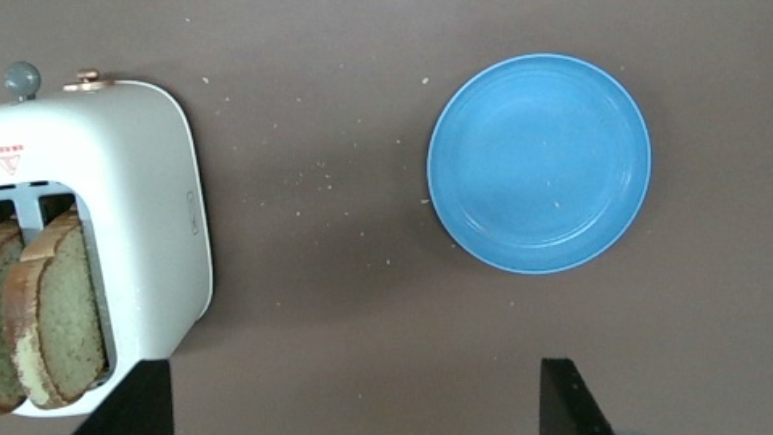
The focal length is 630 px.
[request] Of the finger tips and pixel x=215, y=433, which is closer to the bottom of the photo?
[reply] Pixel x=215, y=433 is nearer the bottom of the photo than the finger tips.
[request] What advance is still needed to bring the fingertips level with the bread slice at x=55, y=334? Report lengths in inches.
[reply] The bread slice at x=55, y=334 is 8.0 in ahead.
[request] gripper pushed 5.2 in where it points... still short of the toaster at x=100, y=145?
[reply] yes
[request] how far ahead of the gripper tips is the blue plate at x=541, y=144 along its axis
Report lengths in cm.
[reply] Close to 40.4 cm.
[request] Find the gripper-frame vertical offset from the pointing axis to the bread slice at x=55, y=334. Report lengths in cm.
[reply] Shift 7.6 cm down.
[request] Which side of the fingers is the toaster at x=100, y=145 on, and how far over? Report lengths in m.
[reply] 0.186 m to the left, approximately.
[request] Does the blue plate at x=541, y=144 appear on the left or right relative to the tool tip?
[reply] I'd say right.
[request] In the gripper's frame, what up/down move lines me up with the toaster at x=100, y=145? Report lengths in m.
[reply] You'd move 0.034 m up.
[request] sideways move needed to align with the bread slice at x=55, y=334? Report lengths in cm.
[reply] Looks like 19.7 cm to the left.
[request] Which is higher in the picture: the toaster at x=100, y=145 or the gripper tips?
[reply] In the picture, the toaster at x=100, y=145 appears higher than the gripper tips.
